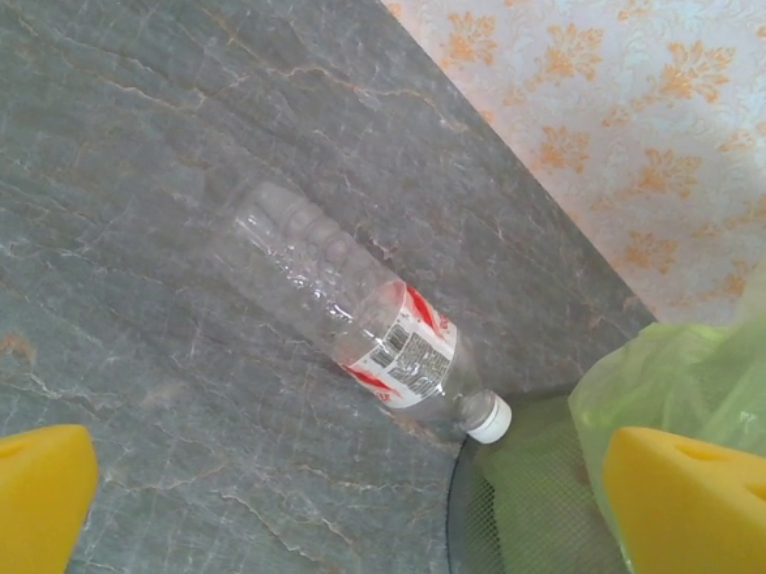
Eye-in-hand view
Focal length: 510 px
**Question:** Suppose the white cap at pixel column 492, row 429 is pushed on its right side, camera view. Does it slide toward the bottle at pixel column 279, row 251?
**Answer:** Yes.

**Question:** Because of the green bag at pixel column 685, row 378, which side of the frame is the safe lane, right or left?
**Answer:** Left.

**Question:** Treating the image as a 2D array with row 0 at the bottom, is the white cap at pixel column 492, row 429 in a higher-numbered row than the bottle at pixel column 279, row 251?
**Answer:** No.

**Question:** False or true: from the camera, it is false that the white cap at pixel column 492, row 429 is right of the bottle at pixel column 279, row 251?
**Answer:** False.

